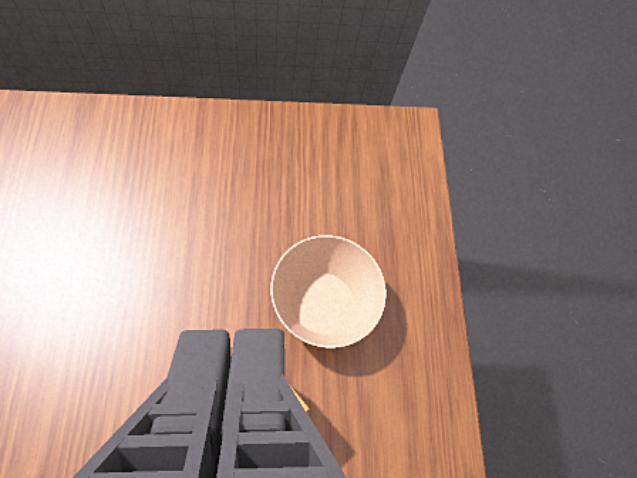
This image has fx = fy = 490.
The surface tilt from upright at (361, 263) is 19°.
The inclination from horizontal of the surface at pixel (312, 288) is 0°.
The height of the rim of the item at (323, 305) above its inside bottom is 46 mm.
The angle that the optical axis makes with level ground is 67°.
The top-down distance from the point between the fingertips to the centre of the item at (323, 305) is 117 mm.
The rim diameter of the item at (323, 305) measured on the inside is 96 mm.
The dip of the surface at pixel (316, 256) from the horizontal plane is 65°.
